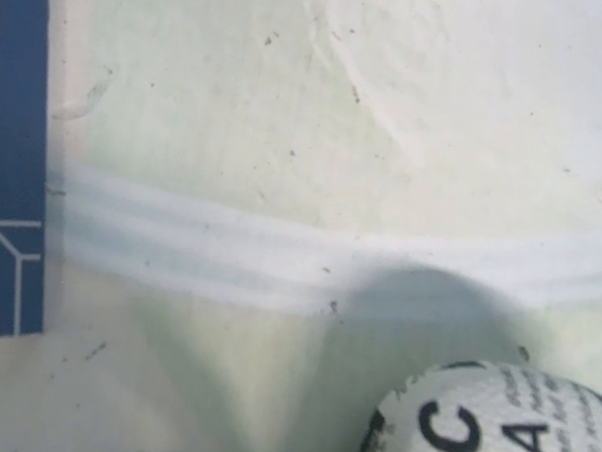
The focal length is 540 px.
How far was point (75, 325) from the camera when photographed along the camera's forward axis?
0.097 m

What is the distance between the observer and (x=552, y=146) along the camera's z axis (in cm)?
15.9

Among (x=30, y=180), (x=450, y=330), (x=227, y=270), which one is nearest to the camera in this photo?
(x=30, y=180)

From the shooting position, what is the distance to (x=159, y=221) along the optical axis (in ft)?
0.351

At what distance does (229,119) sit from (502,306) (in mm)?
77

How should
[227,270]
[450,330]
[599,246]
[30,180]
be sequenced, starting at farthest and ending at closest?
[599,246] → [450,330] → [227,270] → [30,180]

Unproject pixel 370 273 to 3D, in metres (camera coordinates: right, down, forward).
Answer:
(0.014, 0.010, 0.128)

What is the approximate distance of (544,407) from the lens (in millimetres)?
100

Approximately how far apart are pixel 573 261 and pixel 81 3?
0.133m

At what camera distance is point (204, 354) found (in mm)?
108

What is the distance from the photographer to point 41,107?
0.310ft

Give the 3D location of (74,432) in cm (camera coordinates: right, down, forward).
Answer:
(-4.2, 3.5, 9.4)

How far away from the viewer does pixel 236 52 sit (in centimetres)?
12.0

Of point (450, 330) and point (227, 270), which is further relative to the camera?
point (450, 330)

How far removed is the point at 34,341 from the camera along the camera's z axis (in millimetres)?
93

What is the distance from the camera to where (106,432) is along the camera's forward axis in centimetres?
9.7

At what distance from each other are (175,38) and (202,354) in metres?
0.063

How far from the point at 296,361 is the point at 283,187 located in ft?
0.113

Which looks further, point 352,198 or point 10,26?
point 352,198

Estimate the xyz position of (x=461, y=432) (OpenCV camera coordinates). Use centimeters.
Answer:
(2.4, 3.1, 9.6)

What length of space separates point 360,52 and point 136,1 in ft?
0.180

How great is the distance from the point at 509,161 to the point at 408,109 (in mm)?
30
